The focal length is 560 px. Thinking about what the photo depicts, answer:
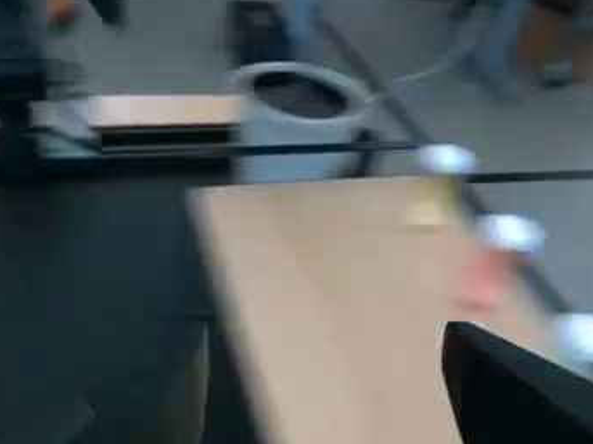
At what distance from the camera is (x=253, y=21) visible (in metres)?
2.928

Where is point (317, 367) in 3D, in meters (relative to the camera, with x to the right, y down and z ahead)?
(0.011, 0.082, 0.311)

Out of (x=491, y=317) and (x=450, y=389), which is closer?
(x=450, y=389)

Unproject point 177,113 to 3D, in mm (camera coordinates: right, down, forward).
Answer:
(-166, -149, 771)

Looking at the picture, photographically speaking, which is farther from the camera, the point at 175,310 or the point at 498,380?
the point at 175,310

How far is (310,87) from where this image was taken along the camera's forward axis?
2.055 ft

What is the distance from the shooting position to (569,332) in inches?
11.11

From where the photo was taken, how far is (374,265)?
15.16 inches

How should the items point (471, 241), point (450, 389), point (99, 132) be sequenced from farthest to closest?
point (99, 132) > point (471, 241) > point (450, 389)

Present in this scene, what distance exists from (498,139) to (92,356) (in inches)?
104.05

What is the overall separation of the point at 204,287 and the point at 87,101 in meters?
0.353

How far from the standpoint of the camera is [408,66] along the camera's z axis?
3288 mm

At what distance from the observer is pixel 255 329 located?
324mm

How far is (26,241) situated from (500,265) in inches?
17.46

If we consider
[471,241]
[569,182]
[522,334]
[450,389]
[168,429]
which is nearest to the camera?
[168,429]

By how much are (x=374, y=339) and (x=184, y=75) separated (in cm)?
261.9

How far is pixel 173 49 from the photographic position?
9.719 ft

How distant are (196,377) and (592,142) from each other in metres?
3.223

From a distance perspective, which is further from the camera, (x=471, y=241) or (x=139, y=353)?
(x=139, y=353)

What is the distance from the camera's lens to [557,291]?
197.3 centimetres

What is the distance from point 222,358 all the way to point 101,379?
0.102 metres

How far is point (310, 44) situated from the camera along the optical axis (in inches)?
131.36

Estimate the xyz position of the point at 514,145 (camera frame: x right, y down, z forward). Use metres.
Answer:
(1.037, -0.361, 2.742)
